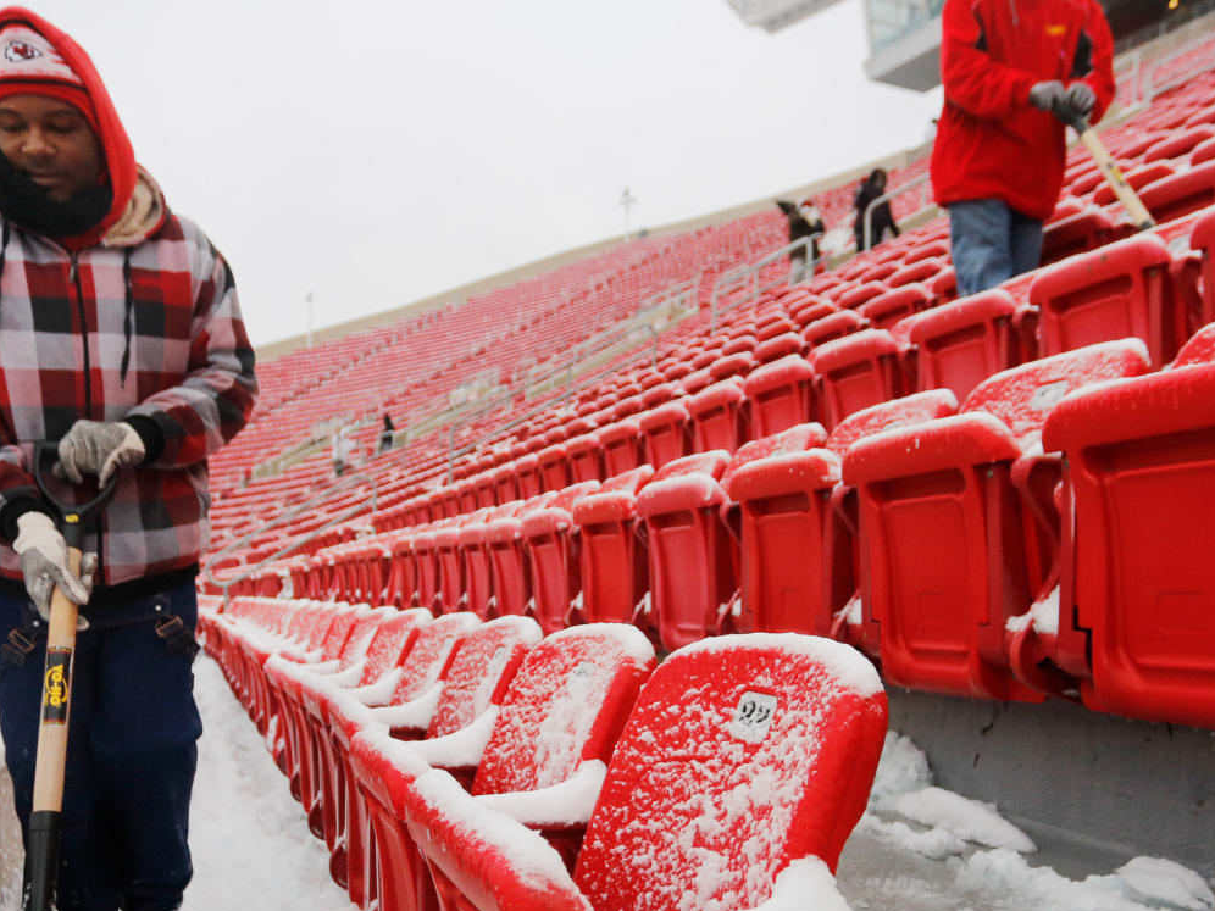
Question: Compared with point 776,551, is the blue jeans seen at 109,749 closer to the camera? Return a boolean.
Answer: True

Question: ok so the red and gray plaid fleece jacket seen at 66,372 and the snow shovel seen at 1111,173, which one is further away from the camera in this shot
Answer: snow shovel

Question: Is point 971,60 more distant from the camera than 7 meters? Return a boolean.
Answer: False

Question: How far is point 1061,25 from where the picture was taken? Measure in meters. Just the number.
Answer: 3.92

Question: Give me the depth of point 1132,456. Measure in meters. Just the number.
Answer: 1.79

